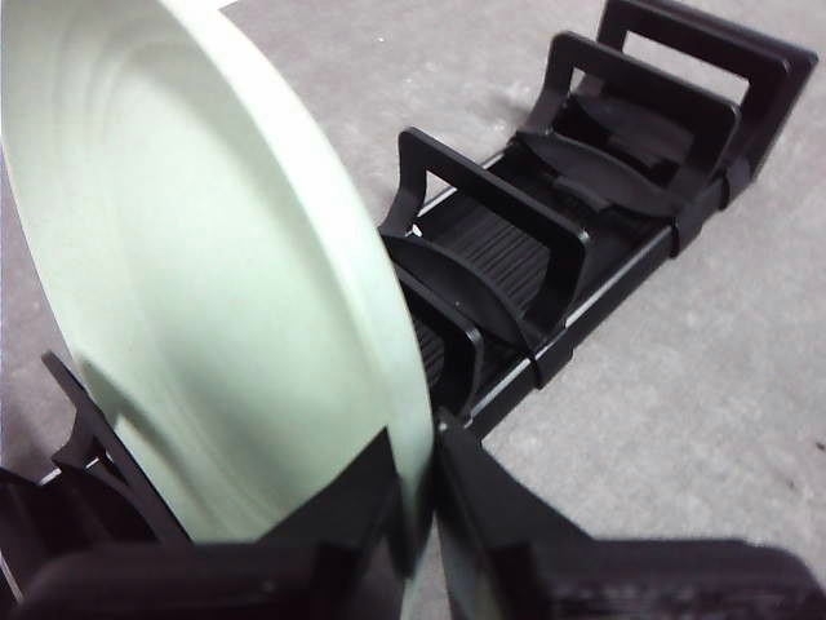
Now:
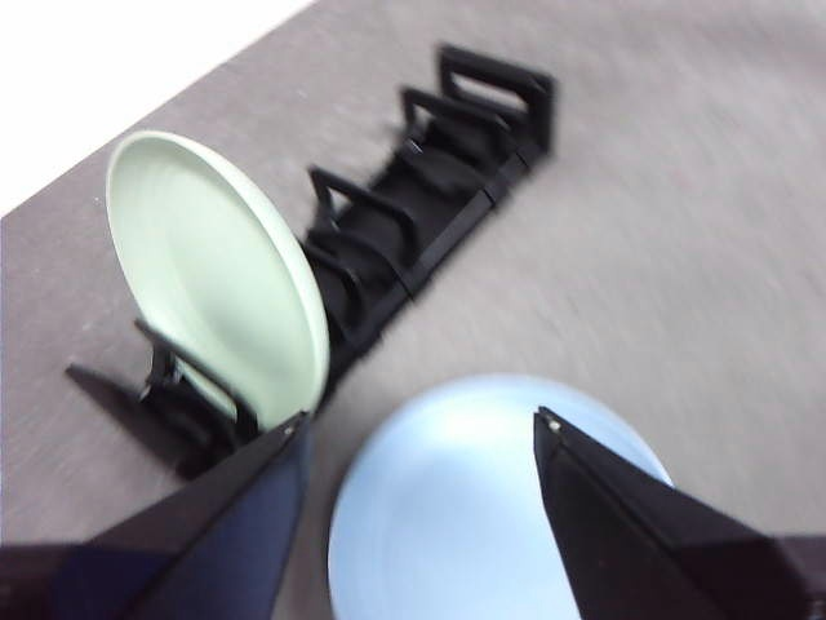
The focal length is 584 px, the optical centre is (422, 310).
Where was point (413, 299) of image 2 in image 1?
[538, 381]
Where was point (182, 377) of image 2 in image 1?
[115, 464]
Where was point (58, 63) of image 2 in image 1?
out of view
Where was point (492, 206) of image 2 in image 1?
[674, 250]
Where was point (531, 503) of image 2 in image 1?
out of view
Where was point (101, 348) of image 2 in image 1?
[8, 365]
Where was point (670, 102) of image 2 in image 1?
out of view
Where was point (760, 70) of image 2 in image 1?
out of view
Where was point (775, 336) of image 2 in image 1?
out of view
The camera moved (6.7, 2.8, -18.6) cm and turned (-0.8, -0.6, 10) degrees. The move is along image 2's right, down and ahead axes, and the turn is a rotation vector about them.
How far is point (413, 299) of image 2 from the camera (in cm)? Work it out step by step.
Match in image 1: (538, 381)
Lens distortion: small
Without the rotation = (538, 381) rotated by (0.8, 0.6, -10) degrees = (554, 351)
Parallax in x = 554 − 413 = 141 px
Pixels from centre = 554 − 422 = 132 px
Depth = (focal length × move right − pixels from centre × move ahead) / parallax = (584 × 6.7 − 132 × (-18.6)) / 141 = (3912.8 − (-2455.2)) / 141 = 6368 / 141 = 45.2 cm
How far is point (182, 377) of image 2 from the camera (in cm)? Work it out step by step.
Match in image 1: (115, 464)
Lens distortion: small
Without the rotation = (115, 464) rotated by (0.8, 0.6, -10) degrees = (154, 504)
Parallax in y = 504 − 377 = 127 px
Pixels from centre = 504 − 310 = 194 px
Depth = (focal length × move down − pixels from centre × move ahead) / parallax = (584 × 2.8 − 194 × (-18.6)) / 127 = (1635.2 − (-3608.4)) / 127 = 5243.6 / 127 = 41.3 cm
